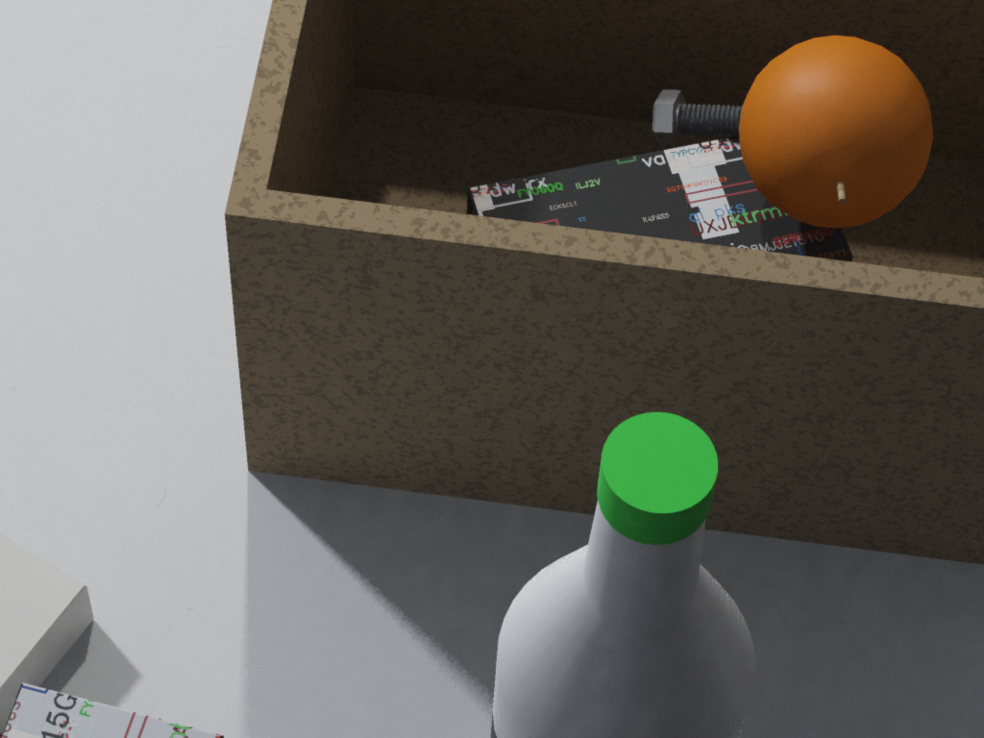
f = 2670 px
Tell me if the spot at (x=830, y=336) is beyond 200 cm from the camera. Write 1 for yes and 0 for no.
0
distance the spot at (x=599, y=427) and the spot at (x=539, y=78)
Reply in plain English.
It's about 19.7 cm.
distance from camera to the spot at (x=431, y=445)? Reply in plain English.
It's about 99.2 cm away.
The spot at (x=539, y=78) or the spot at (x=746, y=321): which one is farther away from the camera? Reply in plain English.
It would be the spot at (x=539, y=78).
i need the depth for the spot at (x=505, y=497)
Reply in plain English.
Looks like 101.8 cm.
